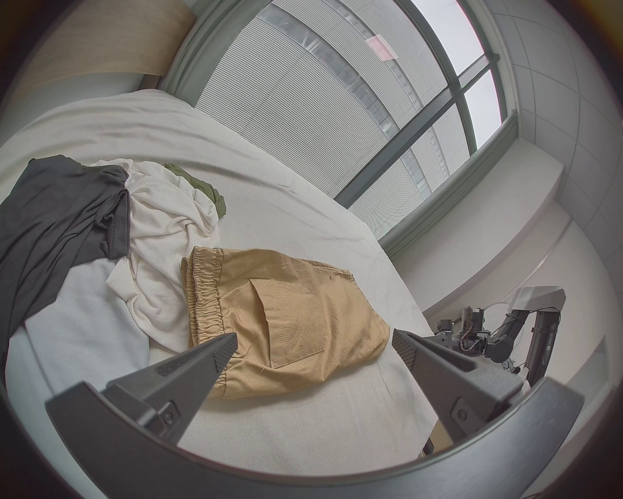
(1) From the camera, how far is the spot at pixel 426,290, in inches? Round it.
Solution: 66 inches
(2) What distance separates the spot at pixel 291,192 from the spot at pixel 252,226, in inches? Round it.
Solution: 15 inches
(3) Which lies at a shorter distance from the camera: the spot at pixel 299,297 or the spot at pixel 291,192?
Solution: the spot at pixel 299,297
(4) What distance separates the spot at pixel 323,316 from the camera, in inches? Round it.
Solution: 12 inches
